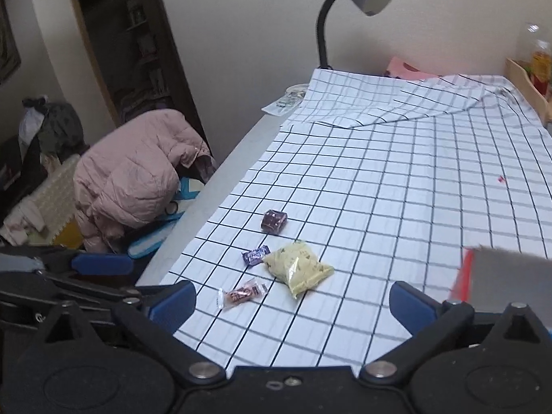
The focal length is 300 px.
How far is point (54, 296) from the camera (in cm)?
10.5
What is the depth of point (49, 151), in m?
1.36
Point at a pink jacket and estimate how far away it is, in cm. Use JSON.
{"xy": [126, 180], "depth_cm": 89.2}
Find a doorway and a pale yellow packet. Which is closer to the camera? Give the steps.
Doorway: at (122, 20), depth ≈ 237.2 cm
Pale yellow packet: at (292, 263), depth ≈ 36.0 cm
Depths: 36.0 < 237.2
Closer: pale yellow packet
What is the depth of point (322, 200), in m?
0.51
